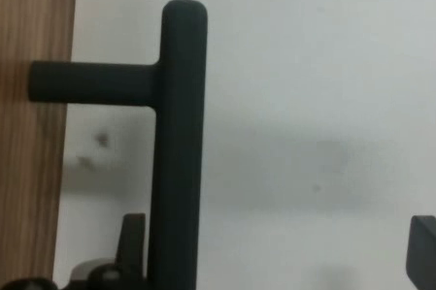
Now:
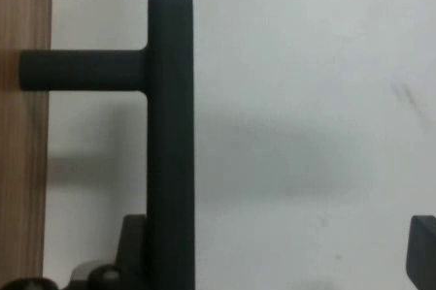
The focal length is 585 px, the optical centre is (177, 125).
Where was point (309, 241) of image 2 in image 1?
out of view
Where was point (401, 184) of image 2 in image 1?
out of view
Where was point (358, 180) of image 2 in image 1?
out of view
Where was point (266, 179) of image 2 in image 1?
out of view
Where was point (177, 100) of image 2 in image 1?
moved
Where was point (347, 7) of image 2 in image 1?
out of view
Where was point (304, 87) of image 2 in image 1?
out of view
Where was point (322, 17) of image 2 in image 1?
out of view
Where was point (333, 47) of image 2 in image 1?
out of view
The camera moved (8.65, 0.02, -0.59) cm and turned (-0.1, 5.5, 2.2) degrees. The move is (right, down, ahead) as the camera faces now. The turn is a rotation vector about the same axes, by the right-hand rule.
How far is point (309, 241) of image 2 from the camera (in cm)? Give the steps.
Match in image 1: out of view, so can't triangulate
Depth by eye ≈ 26.0 cm
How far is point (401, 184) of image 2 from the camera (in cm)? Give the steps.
Match in image 1: out of view, so can't triangulate
Depth by eye ≈ 26.5 cm
